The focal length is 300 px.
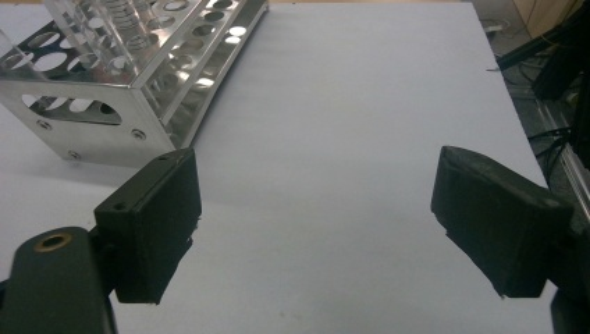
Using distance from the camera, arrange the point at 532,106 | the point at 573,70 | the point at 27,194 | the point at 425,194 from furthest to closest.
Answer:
the point at 532,106 > the point at 573,70 > the point at 27,194 > the point at 425,194

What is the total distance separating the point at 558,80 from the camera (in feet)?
3.603

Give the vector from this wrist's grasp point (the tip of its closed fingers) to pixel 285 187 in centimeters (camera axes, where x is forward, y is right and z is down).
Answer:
(8.2, -1.4, 0.6)

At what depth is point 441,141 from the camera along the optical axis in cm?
20.9

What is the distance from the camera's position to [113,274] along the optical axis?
6.9cm

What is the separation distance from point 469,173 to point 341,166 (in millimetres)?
122

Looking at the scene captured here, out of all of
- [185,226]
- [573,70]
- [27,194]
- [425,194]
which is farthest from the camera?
[573,70]

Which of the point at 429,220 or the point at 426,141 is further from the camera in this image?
the point at 426,141

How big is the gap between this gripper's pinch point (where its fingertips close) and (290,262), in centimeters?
6.9

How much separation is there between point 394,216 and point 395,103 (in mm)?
102

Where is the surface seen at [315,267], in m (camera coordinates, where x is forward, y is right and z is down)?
(0.161, 0.011, 0.054)

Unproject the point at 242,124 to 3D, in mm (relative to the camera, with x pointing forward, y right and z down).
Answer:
(235, -40, -33)

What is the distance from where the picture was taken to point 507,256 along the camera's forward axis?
0.072m

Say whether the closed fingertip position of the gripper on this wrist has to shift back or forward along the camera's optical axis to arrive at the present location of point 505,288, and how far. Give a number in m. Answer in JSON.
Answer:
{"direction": "back", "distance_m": 0.040}

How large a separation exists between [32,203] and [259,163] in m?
0.155

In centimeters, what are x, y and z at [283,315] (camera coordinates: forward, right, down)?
(14.7, -0.6, 7.2)

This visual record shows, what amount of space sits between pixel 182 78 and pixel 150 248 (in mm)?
161

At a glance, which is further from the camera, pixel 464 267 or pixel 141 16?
pixel 141 16

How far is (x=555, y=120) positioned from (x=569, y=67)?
18.7cm

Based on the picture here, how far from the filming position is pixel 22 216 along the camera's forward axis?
19.7 cm

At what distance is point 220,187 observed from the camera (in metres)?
0.199

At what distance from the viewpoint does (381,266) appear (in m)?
0.158

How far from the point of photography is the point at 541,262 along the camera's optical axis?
0.068 meters

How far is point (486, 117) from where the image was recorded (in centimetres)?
22.0

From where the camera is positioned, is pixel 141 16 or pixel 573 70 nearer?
pixel 141 16

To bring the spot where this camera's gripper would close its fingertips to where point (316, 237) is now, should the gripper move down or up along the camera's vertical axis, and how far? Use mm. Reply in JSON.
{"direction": "down", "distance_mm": 33}

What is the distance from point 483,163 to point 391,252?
0.306 ft
